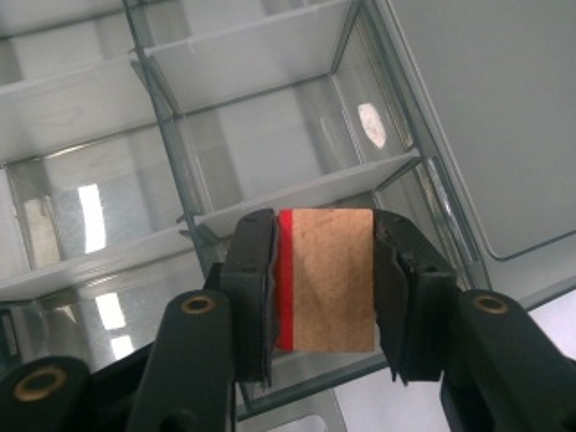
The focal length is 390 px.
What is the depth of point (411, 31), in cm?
15.0
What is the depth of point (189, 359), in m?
0.054
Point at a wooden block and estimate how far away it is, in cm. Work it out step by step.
Pixel: (324, 308)
Edge pixels: (325, 209), (325, 350)
Span in the image = 350 - 209 = 141 px
True span ≈ 3.0 cm
Depth = focal length · true span / span in the image = 390 · 3.0 / 141 = 8.3 cm
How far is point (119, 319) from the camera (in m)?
0.132
